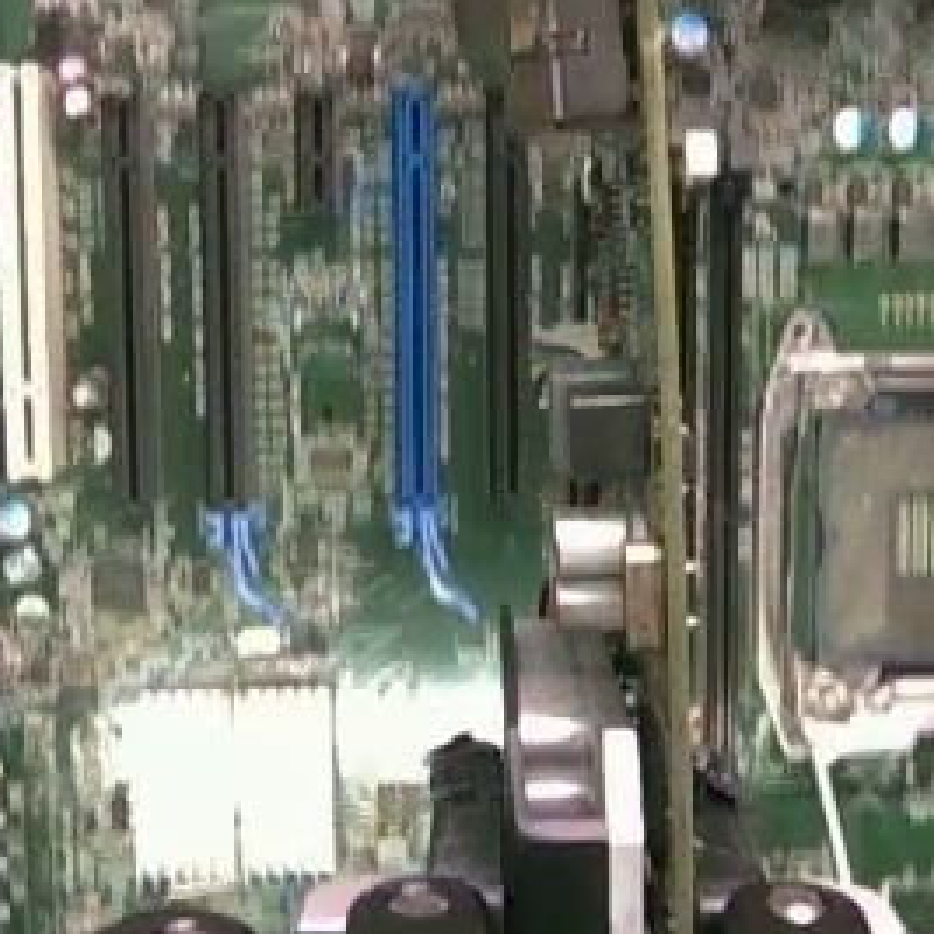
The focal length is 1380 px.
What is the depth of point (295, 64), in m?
0.299
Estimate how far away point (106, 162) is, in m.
0.295
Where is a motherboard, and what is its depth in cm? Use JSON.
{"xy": [271, 327], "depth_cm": 30.3}
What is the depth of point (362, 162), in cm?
30.1
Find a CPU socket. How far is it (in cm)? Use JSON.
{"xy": [921, 599], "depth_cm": 31.7}
